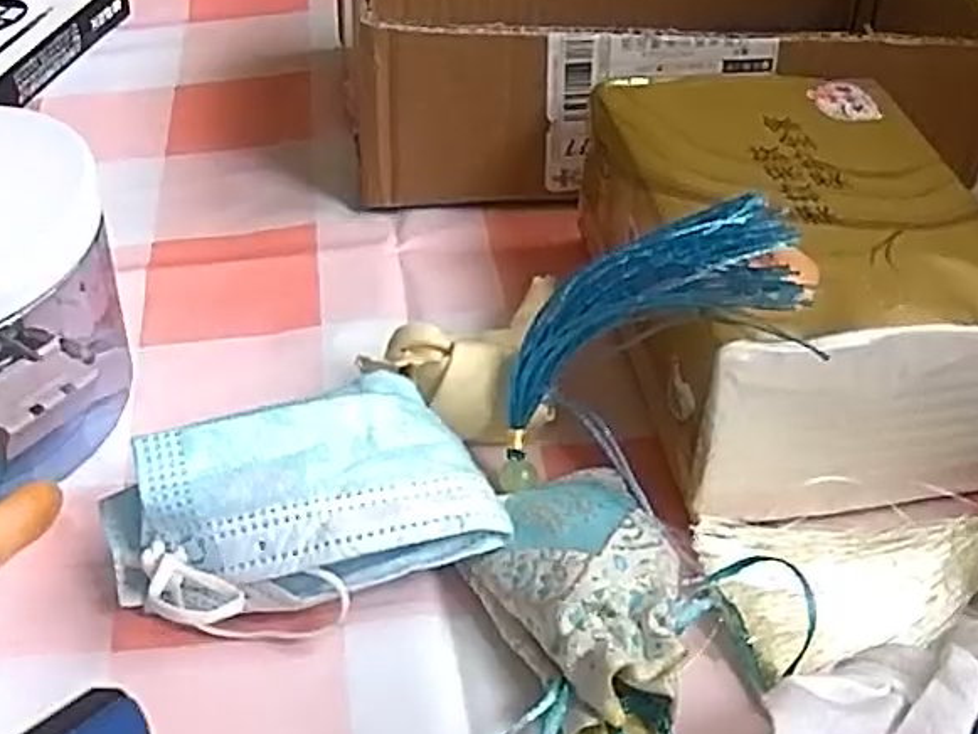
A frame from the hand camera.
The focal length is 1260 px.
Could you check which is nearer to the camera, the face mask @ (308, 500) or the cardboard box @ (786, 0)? face mask
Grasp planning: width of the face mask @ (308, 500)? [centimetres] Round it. 5
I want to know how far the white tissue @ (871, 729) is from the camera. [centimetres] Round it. 23
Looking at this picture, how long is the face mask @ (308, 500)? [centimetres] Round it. 9
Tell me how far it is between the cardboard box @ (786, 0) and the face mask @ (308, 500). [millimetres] 356
